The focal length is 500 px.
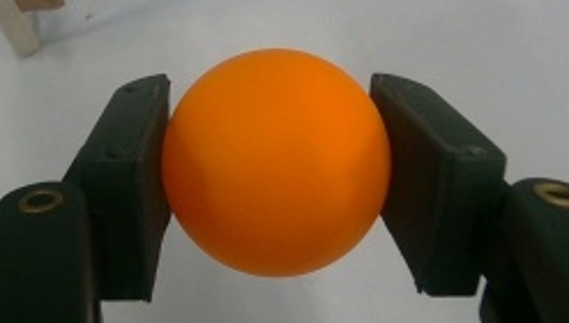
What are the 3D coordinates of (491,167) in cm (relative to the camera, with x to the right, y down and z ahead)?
(3.1, 0.1, 7.8)

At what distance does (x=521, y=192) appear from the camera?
0.077 m

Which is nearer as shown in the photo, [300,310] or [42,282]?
[42,282]

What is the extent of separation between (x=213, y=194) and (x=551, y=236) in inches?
1.95

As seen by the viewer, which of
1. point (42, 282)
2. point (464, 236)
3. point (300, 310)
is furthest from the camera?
point (300, 310)

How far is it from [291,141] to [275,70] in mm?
15

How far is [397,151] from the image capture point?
0.311 feet

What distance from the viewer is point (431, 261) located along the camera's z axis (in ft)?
0.279

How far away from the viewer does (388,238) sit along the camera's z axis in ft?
0.668

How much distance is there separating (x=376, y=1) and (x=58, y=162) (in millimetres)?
154

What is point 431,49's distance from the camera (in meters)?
0.216

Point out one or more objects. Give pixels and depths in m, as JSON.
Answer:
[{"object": "orange ball", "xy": [275, 176], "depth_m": 0.084}]

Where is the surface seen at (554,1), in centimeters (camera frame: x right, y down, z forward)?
(11.4, -6.9, 22.1)

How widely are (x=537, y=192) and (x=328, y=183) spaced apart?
31 mm

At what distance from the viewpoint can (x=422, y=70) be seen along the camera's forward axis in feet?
0.705

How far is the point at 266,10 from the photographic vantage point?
218 millimetres

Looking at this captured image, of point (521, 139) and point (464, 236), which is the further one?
point (521, 139)

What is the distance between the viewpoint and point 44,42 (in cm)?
21.3
